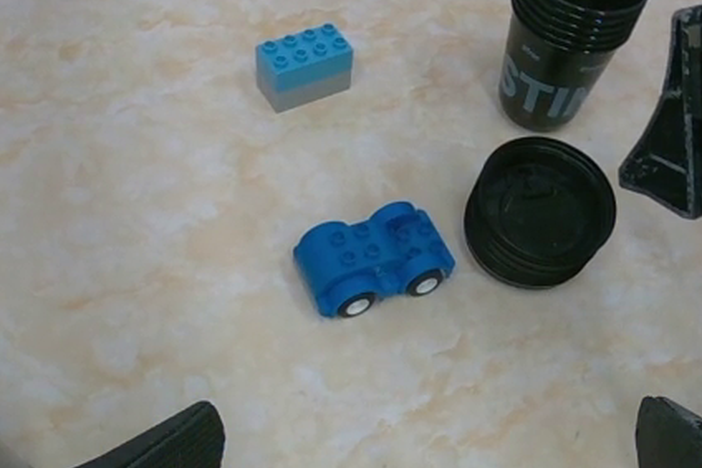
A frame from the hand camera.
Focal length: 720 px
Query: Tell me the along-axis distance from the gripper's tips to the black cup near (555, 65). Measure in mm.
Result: 375 millimeters.
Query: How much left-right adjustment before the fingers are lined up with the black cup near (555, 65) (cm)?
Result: 8.7 centimeters to the right.
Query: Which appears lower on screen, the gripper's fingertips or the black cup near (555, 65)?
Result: The gripper's fingertips.
